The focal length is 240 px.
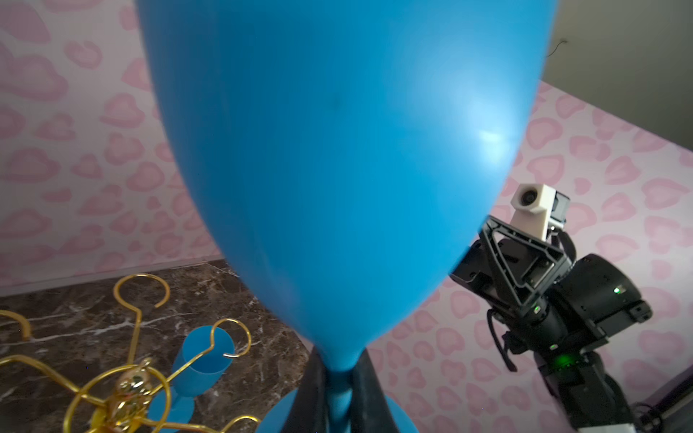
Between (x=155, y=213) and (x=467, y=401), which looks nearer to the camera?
(x=155, y=213)

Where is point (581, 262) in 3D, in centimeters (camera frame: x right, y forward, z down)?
(28.8, 28.7, 5.2)

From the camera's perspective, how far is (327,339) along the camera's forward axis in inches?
2.58

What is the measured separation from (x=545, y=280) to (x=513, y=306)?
37 mm

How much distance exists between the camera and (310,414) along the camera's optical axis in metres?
0.06

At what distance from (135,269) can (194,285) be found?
0.462 ft

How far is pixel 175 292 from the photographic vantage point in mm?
639

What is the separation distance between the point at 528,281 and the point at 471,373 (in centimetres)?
55.3

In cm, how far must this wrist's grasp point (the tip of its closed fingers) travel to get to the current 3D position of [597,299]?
33.2

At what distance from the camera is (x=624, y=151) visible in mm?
525

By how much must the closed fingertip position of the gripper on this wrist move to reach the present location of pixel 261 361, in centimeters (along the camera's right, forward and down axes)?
(-20.2, 54.1, 30.6)

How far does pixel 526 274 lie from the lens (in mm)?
238

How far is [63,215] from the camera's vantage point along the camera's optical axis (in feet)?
1.50

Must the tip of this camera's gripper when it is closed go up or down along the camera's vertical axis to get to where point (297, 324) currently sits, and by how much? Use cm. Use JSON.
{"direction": "up", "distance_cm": 2.4}

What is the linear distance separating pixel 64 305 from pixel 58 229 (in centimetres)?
14.0

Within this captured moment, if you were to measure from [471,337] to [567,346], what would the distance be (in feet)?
1.33

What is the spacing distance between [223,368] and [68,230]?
1.346 feet

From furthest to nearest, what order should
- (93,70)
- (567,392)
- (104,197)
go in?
(104,197) > (93,70) > (567,392)

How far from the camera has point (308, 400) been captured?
65mm

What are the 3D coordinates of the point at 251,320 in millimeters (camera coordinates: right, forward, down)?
(-257, 715, 288)

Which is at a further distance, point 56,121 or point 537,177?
point 537,177

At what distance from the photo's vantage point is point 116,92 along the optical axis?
0.41m

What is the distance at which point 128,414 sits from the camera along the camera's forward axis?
0.19 meters

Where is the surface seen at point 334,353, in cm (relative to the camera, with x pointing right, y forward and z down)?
(-0.1, 6.9, 3.7)

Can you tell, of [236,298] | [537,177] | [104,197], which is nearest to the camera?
[104,197]

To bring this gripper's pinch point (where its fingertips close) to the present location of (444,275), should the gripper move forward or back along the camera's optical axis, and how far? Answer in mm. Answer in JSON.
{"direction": "back", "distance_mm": 26}

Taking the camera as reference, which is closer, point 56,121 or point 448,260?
point 448,260
